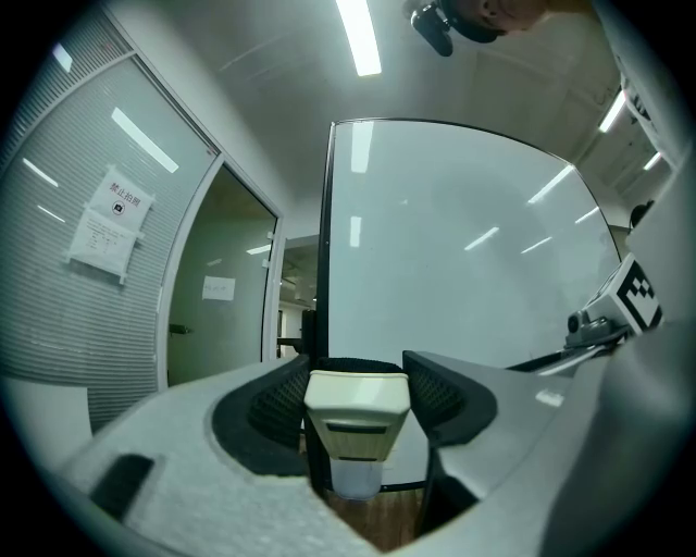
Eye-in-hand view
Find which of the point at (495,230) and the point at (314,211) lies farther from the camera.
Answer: The more distant is the point at (314,211).
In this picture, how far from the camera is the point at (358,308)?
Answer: Estimated at 0.249 m.
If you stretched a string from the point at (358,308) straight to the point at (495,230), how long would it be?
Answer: 0.309 m or so.
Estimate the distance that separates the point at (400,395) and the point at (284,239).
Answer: About 1.927 m, straight-line.
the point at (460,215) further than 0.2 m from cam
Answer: yes
